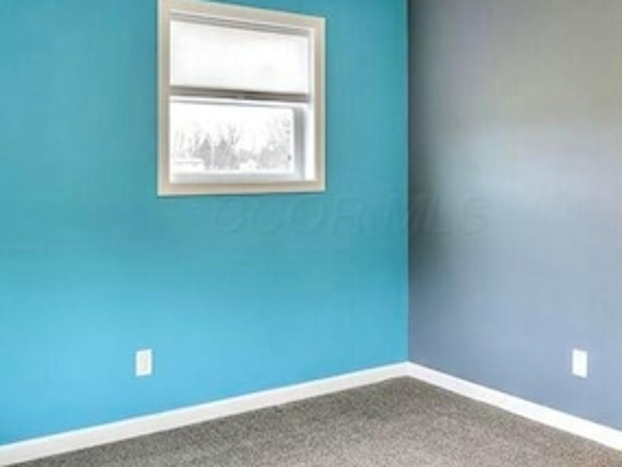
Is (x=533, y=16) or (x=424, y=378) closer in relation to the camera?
(x=533, y=16)

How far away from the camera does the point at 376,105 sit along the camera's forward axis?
14.6 feet

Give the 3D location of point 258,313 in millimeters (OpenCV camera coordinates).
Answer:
(-278, 428, 4038)

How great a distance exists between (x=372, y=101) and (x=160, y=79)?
135 cm

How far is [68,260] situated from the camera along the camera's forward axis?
3.45 meters

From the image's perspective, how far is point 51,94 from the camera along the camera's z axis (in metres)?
3.36

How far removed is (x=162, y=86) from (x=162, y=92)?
32 mm

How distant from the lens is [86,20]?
11.3 feet

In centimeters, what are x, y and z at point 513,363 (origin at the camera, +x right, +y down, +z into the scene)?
(108, 69, 392)

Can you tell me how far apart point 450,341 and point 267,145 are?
156 cm

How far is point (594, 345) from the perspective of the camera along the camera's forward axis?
3.48 m

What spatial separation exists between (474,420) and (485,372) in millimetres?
373

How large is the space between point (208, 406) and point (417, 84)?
2.23 metres

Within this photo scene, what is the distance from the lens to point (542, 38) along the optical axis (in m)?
3.66

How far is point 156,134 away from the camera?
3.66 metres

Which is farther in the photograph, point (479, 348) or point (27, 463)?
point (479, 348)

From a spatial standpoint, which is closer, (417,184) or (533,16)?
(533,16)

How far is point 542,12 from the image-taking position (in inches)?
144

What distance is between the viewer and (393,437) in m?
3.58

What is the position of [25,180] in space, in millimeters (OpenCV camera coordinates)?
(-1249, -237, 3317)

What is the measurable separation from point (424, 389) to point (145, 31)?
2.50m
